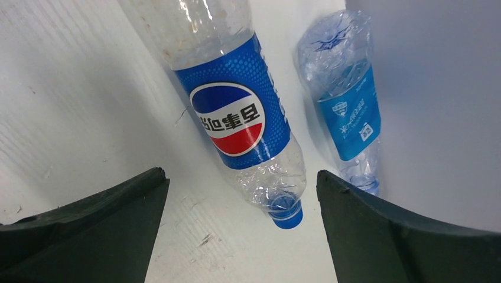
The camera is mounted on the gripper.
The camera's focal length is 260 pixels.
Suppose the gripper picks items starting from the bottom of the frame and working up. Which of the round logo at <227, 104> or the blue cap at <286, 215> does it pick first?
the blue cap
If you crop this photo a little at a time from the bottom edge, which of the round logo or the blue cap at <286, 215> gets cut off first?
the blue cap
